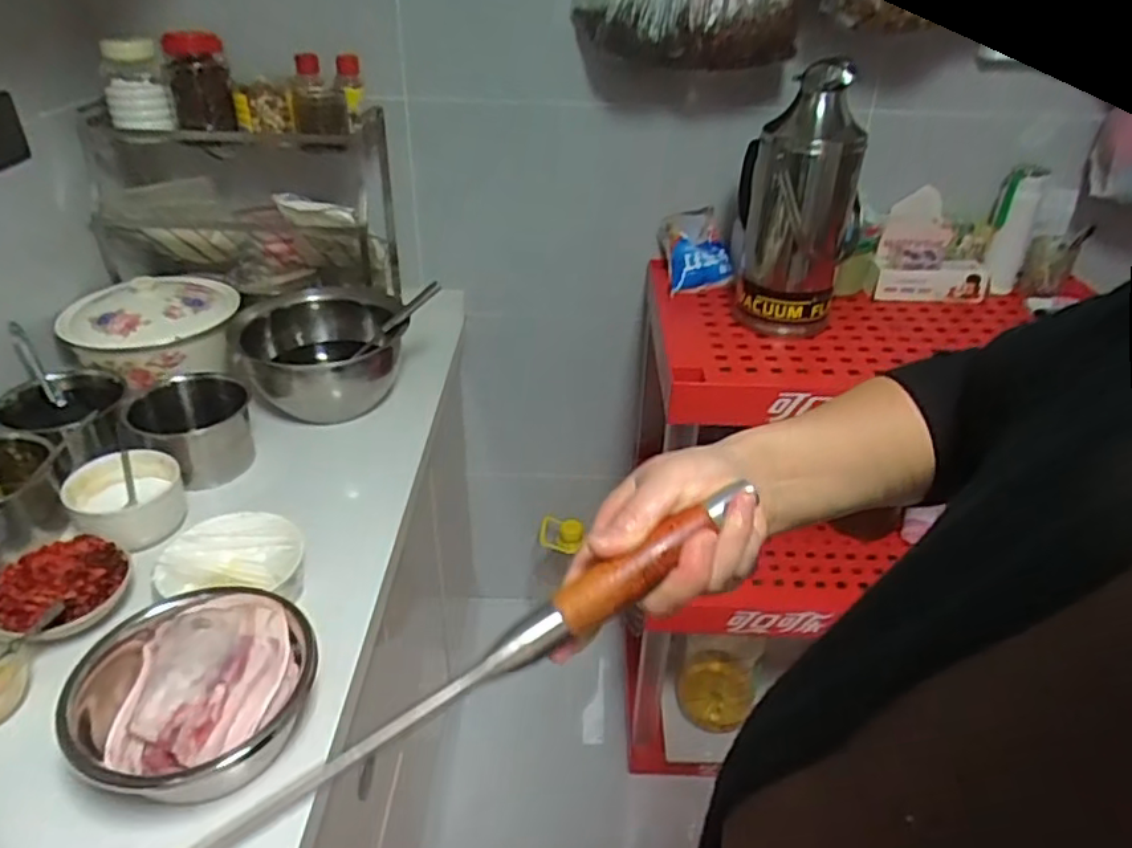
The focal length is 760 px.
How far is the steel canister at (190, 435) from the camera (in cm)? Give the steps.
Edges: (121, 425), (252, 425)
Physical span ≈ 18.4 cm
Apparent span = 252 − 121 = 131 px
Distance = focal length × physical span / apparent span = 760 × 18.4 / 131 = 106.7 cm
